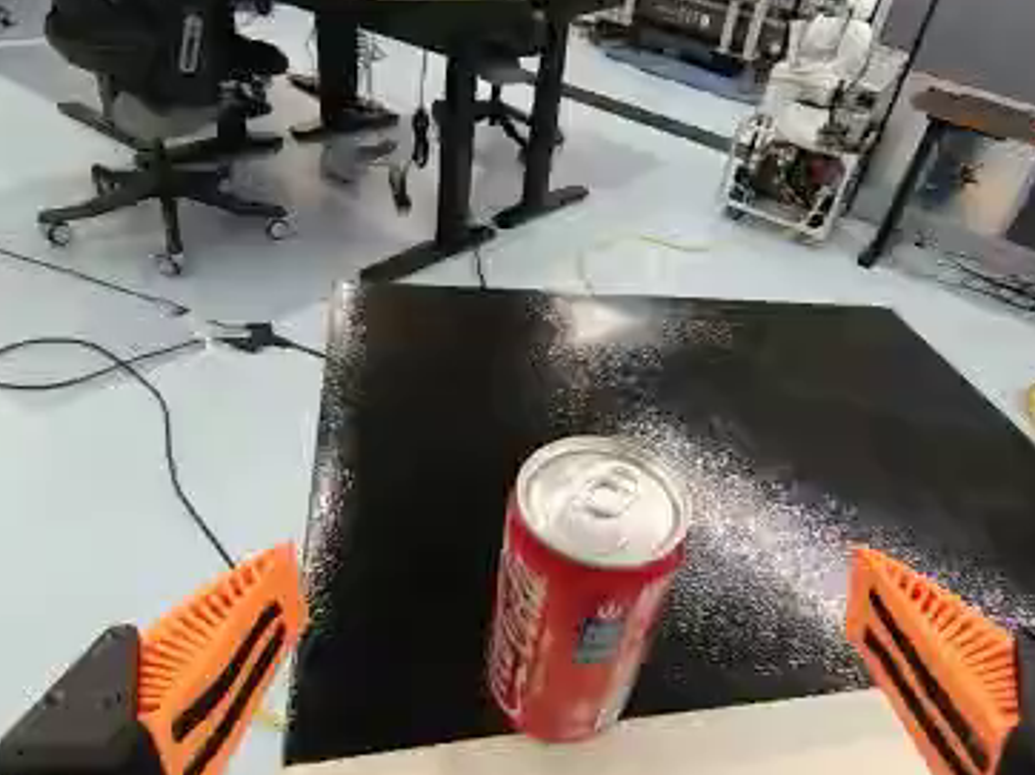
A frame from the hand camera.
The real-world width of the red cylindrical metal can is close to 5.3cm.
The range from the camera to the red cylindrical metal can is 21.4cm.
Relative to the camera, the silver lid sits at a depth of 21.3cm.
